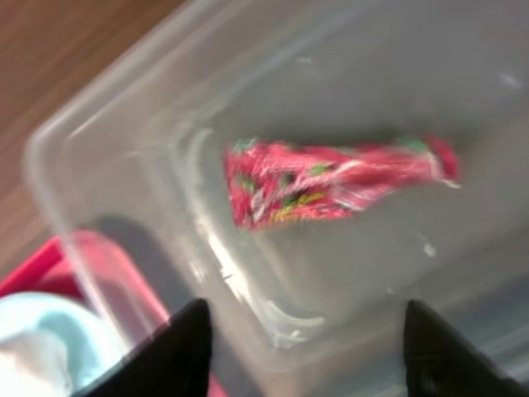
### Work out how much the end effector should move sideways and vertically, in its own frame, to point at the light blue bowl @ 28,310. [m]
left 0.206m, down 0.155m

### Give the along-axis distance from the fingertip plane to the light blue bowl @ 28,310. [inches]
6.4in

